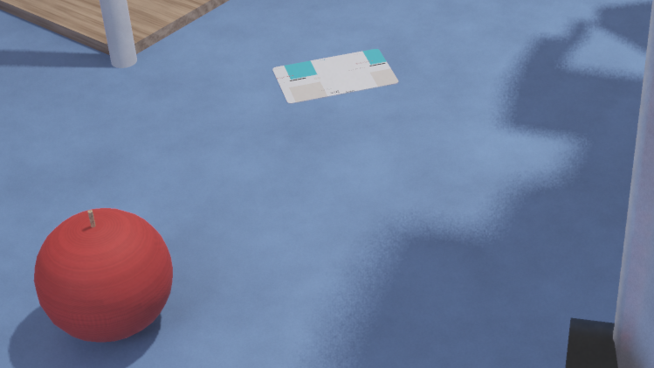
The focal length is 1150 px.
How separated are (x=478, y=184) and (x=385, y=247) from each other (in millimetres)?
87

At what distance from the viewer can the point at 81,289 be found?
2.005 feet

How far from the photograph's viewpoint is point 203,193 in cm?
76.3

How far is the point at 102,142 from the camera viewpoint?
0.817 metres

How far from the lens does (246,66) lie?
89.1 centimetres

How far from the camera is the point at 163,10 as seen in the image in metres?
0.952

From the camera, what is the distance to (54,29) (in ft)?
3.114

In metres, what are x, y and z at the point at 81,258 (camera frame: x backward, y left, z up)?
(-0.614, 0.131, -0.040)

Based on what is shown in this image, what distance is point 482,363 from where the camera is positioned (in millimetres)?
626

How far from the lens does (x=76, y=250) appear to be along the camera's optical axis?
0.616 metres

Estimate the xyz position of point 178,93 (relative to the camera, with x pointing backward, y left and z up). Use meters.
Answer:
(-0.864, 0.112, 0.068)

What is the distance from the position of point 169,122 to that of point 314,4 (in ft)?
0.654

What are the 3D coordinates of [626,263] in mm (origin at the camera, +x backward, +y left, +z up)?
(-362, -95, -25)

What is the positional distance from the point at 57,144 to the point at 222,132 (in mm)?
117

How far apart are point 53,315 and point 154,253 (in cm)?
6.4

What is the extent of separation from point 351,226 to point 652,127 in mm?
403

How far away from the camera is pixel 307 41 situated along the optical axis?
917mm

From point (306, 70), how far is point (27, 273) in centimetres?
28.0
